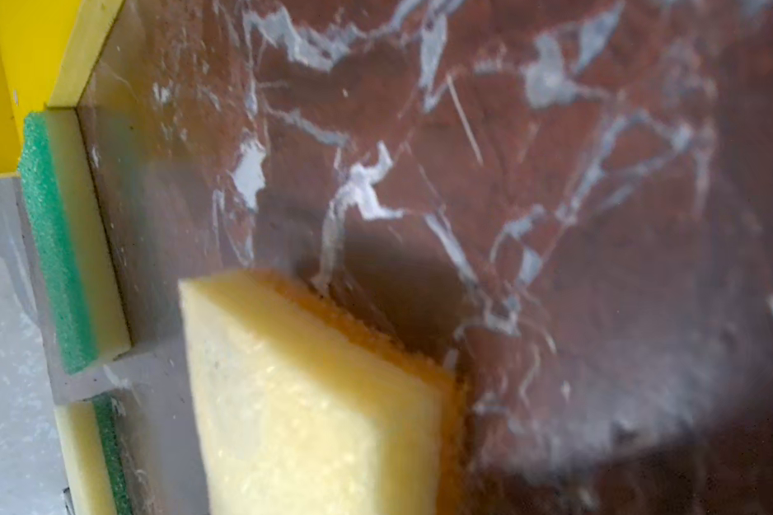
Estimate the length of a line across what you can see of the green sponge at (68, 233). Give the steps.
True span ≈ 11.7 cm
Opposite edges: (40, 112), (98, 362)
Span in the image = √((98 − 40)² + (362 − 112)²) = 257 px
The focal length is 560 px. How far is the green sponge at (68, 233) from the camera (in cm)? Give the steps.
Distance from the camera = focal length × true span / span in the image = 560 × 11.7 / 257 = 25.5 cm
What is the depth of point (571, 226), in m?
0.074
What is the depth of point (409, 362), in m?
0.104
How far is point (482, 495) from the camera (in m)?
0.095
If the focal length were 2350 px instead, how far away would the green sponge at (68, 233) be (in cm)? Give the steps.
Distance from the camera = focal length × true span / span in the image = 2350 × 11.7 / 257 = 107.0 cm
